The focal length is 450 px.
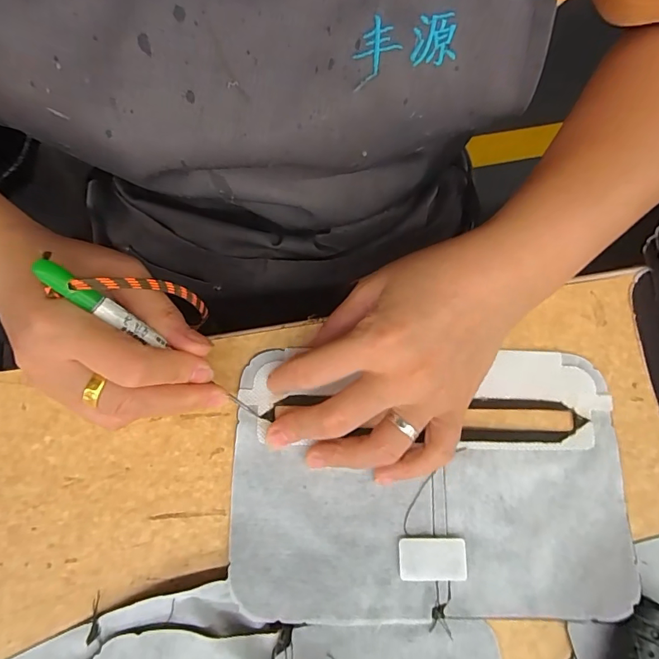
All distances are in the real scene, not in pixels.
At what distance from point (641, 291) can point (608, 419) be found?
0.261ft

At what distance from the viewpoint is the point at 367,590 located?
0.704 feet

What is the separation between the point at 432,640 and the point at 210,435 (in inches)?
5.75

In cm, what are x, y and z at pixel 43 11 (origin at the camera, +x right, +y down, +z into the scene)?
(-10.0, -11.1, 15.6)

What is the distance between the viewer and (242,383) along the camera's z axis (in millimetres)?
242

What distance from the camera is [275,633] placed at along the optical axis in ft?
0.68

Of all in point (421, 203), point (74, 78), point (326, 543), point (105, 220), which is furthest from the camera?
point (105, 220)

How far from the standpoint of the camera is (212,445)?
9.28 inches

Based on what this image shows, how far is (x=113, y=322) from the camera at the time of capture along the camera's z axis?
193 mm

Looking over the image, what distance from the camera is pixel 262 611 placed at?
20.9 centimetres

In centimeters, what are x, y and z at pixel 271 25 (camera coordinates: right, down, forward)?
(-2.2, -11.7, 17.3)

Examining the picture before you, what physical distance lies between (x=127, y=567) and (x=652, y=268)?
326 millimetres

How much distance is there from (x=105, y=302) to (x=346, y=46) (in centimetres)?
14.2

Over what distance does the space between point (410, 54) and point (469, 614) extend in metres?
0.25

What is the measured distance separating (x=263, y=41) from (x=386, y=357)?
13.6 centimetres

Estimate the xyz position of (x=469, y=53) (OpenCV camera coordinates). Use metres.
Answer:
(0.054, -0.105, 0.172)

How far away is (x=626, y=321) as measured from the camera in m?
0.25

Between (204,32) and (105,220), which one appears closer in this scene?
(204,32)

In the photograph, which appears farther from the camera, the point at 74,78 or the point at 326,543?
the point at 326,543

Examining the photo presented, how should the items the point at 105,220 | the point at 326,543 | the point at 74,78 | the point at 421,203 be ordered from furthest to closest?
the point at 105,220
the point at 421,203
the point at 326,543
the point at 74,78

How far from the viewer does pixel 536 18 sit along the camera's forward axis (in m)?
0.17

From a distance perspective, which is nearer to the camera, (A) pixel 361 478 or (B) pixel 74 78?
(B) pixel 74 78

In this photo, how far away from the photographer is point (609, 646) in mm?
209
